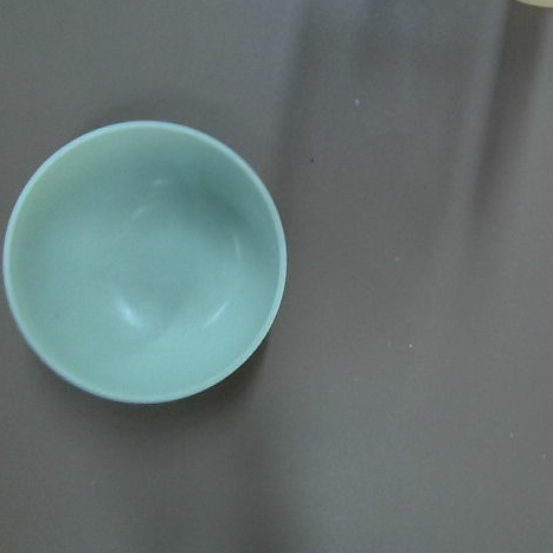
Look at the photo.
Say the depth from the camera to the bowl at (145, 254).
31.5 centimeters
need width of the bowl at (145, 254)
13.5 centimeters
